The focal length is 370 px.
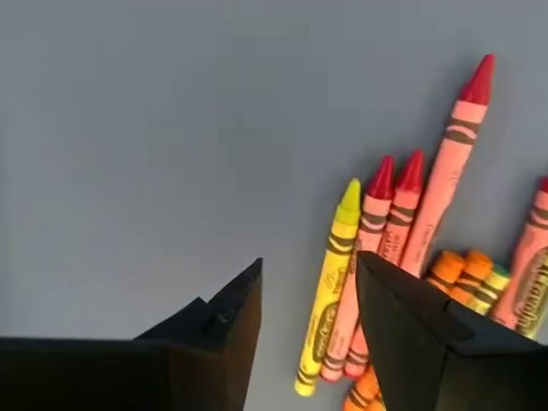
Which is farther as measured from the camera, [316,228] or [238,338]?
[316,228]

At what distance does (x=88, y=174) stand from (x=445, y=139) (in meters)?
0.118

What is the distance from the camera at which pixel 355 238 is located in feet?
0.411

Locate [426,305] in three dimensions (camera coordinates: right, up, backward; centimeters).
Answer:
(3.0, -1.9, -7.1)

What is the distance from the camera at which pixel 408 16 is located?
0.105 metres

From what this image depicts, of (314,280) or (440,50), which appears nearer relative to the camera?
(440,50)

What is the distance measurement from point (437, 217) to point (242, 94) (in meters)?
0.074

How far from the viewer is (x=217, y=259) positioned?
137 mm

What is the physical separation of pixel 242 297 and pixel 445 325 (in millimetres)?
39

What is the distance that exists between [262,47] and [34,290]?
0.129 meters

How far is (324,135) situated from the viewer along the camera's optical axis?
0.389ft

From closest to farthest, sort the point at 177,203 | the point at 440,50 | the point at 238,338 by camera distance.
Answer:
the point at 238,338 → the point at 440,50 → the point at 177,203

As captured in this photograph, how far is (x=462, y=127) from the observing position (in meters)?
0.110

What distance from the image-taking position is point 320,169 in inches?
4.83

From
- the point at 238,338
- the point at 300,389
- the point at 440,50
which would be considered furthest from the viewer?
the point at 300,389

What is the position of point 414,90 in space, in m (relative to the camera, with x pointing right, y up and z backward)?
(0.043, 0.035, -0.112)

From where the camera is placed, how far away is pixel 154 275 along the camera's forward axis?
141 mm

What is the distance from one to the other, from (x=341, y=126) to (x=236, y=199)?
0.043m

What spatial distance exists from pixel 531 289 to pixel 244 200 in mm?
105

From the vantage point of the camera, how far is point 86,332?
15.4 cm

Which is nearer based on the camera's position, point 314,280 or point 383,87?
point 383,87

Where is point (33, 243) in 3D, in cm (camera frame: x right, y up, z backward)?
(-9.1, -1.5, -14.0)

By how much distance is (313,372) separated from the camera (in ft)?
0.480
